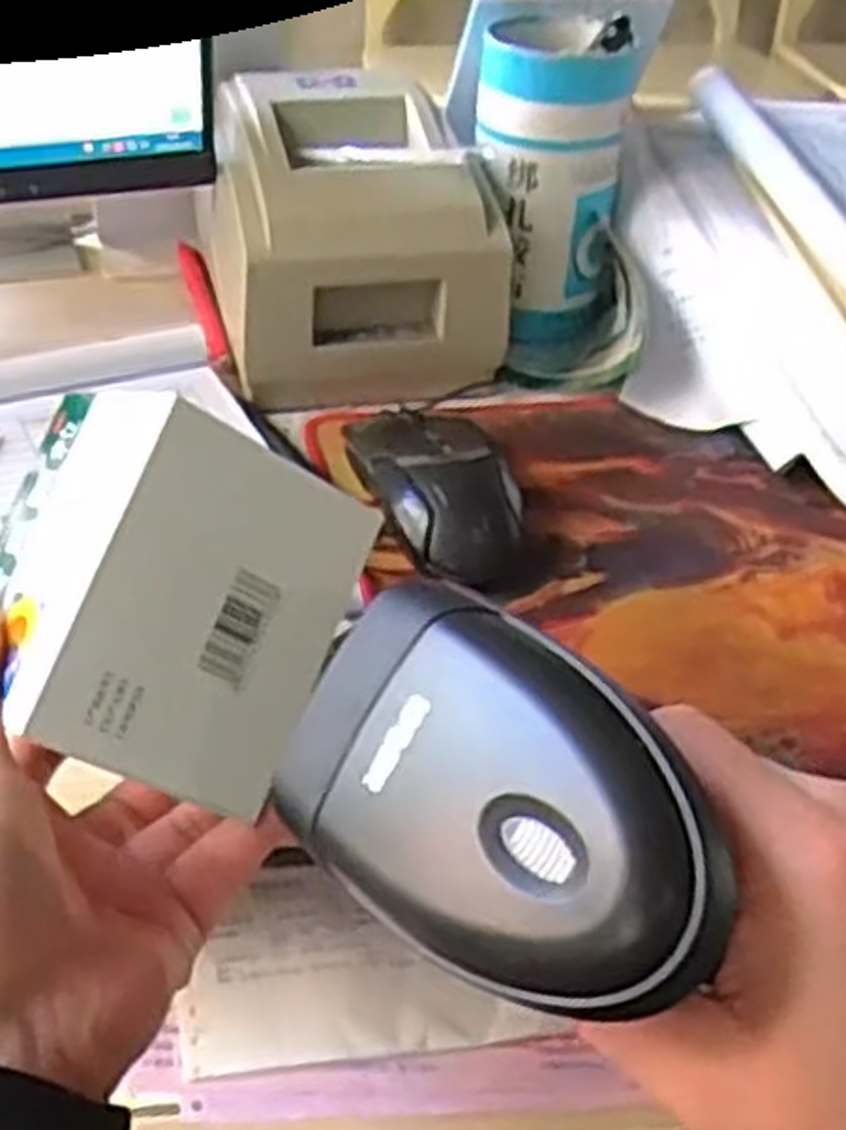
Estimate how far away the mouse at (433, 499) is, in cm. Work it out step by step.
Edges: (386, 410), (501, 584)
True size ≈ 8.8 cm
Apparent size = √((501 - 386)² + (584 - 410)²) = 209 px
Focal length ≈ 1250 px
Distance = focal length · true size / apparent size = 1250 · 8.8 / 209 = 52.6 cm
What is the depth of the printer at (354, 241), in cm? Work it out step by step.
Edges: (354, 70), (354, 405)
True size ≈ 16.8 cm
Apparent size = 405 - 70 = 335 px
Distance = focal length · true size / apparent size = 1250 · 16.8 / 335 = 62.7 cm
